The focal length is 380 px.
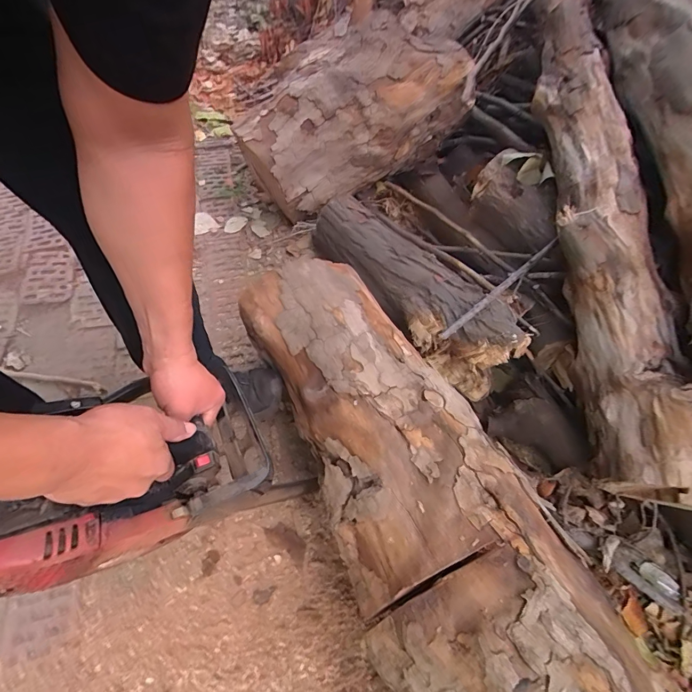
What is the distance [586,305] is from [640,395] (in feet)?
0.649

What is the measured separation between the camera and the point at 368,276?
95.3 cm

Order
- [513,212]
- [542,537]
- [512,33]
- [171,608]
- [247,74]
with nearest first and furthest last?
[542,537] → [171,608] → [513,212] → [512,33] → [247,74]

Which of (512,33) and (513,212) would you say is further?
(512,33)

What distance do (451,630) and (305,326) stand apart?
486 millimetres

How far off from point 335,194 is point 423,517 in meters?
0.961

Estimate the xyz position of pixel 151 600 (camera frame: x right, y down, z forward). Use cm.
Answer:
(-34.2, 44.7, 66.2)

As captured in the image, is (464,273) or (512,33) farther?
(512,33)

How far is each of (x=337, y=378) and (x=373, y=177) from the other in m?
0.783

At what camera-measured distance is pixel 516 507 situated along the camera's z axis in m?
0.513

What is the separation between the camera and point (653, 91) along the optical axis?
73.5cm

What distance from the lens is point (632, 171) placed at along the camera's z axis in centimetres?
73.7

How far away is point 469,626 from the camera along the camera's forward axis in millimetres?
436

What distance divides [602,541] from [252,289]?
84.7 centimetres

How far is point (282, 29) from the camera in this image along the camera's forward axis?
6.662ft

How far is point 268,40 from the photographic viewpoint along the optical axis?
194.6 cm

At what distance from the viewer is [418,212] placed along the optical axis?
4.257 ft

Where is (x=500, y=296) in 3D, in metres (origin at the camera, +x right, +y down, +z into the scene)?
(0.336, -0.107, 0.817)

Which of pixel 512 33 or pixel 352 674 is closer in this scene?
pixel 352 674

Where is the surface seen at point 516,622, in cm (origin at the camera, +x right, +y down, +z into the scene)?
(19.2, 31.1, 42.5)

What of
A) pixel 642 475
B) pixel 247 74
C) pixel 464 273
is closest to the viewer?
pixel 642 475

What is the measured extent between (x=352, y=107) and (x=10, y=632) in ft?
4.237

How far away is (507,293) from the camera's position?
825 mm
